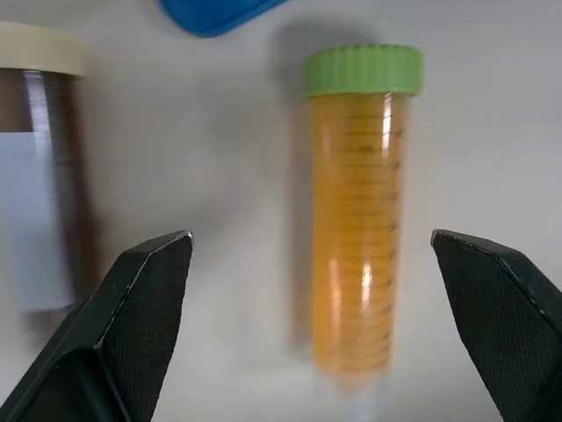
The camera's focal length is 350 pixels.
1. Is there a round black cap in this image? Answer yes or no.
No
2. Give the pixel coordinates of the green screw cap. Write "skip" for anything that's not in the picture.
column 363, row 70
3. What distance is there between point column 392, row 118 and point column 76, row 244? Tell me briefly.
Around 11.4 centimeters, point to point.
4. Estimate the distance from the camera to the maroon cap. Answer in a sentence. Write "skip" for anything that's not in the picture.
skip
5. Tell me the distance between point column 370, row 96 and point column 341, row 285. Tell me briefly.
Roughly 6.7 centimeters.
